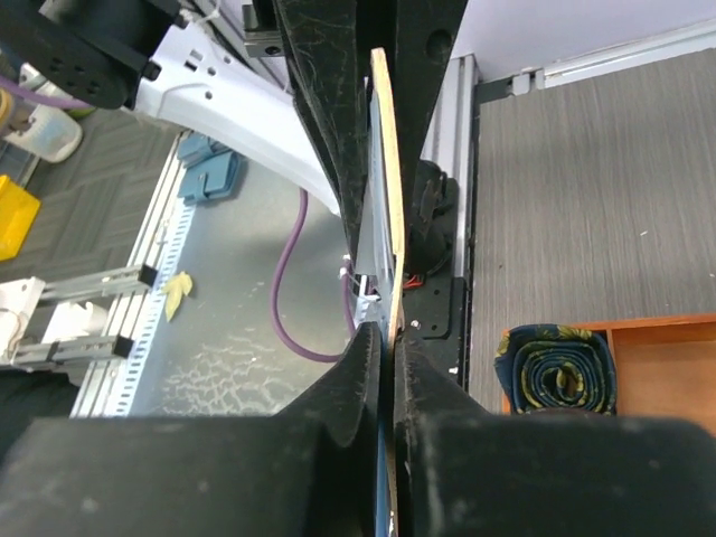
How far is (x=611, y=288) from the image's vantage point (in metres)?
0.432

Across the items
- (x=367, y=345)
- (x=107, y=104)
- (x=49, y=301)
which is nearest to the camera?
(x=367, y=345)

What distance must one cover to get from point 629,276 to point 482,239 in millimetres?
154

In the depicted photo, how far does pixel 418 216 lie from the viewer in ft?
1.434

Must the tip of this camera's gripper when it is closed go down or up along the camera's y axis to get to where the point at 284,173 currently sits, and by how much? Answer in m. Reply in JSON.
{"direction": "up", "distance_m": 0.100}

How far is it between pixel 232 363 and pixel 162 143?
8.056ft

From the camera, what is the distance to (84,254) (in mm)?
2611

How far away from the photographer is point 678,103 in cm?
47.9

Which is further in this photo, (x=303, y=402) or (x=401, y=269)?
(x=401, y=269)

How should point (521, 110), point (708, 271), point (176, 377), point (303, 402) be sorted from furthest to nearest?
point (176, 377) > point (521, 110) > point (708, 271) > point (303, 402)

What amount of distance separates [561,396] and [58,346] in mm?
751

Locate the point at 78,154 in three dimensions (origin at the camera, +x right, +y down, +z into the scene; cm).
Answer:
(-177.4, -72.5, 322.8)

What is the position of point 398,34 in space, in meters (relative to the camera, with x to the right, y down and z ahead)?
(0.011, -0.065, 0.133)

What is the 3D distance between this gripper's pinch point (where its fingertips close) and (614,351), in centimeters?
33.2

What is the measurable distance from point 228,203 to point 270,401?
1.148 ft

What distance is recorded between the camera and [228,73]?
0.374 m

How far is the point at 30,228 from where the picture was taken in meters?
3.074

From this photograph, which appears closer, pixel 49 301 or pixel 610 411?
pixel 610 411

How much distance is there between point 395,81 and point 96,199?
10.103ft

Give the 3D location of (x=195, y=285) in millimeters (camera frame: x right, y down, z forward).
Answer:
(-236, 26, 729)

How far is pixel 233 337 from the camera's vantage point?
0.643 m

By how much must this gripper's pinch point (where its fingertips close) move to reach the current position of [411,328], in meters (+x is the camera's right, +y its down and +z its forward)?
(0.048, 0.043, 0.361)

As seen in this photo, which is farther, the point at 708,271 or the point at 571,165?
the point at 571,165

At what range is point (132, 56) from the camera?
342mm

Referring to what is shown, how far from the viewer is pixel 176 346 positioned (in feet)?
2.261

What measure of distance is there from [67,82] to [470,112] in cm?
44.2

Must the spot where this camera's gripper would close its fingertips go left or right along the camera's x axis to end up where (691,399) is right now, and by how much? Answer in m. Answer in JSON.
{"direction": "right", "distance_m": 0.255}
